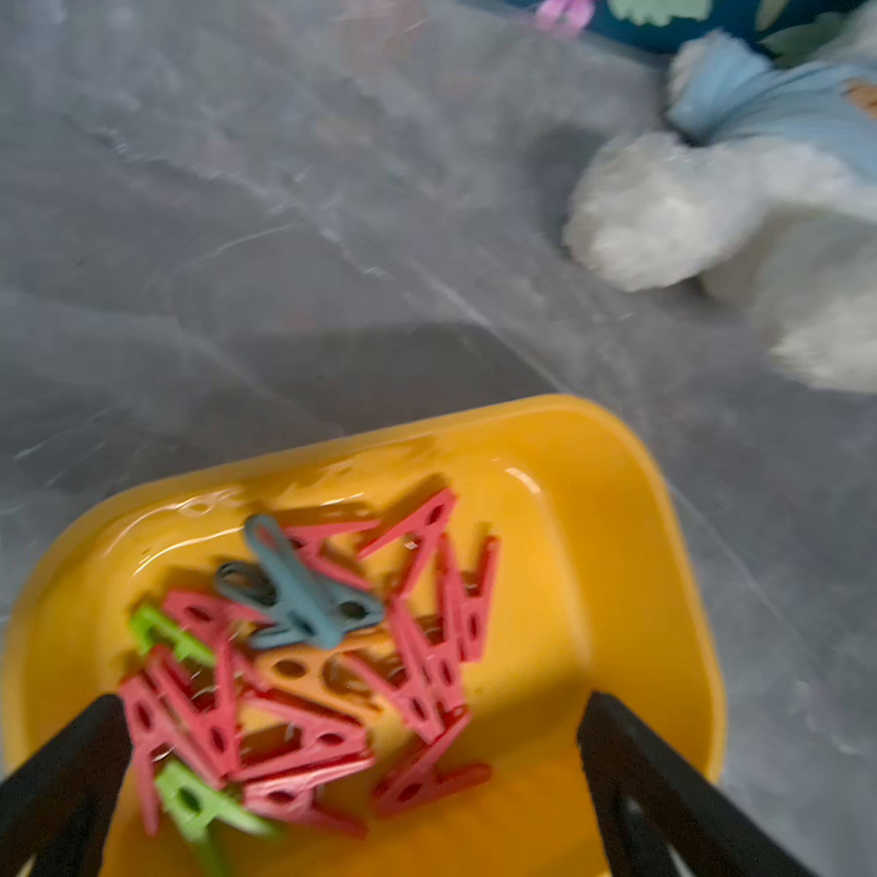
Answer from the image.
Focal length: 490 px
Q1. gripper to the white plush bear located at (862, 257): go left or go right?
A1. Right.

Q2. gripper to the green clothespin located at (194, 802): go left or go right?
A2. Left.

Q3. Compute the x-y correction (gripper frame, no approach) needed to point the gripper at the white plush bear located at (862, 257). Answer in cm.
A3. Right: 19.3 cm, then up: 6.2 cm.

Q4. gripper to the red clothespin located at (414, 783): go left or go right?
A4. Right.

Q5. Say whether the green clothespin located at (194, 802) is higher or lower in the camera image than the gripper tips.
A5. Lower.

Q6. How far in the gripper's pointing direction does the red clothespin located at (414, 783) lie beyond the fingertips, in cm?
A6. 7.0 cm.

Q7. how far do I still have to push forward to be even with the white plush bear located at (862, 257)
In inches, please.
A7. 5.4 in.

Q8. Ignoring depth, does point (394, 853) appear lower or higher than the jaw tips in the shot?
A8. Lower.

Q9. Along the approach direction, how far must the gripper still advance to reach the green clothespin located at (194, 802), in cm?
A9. 5.3 cm.

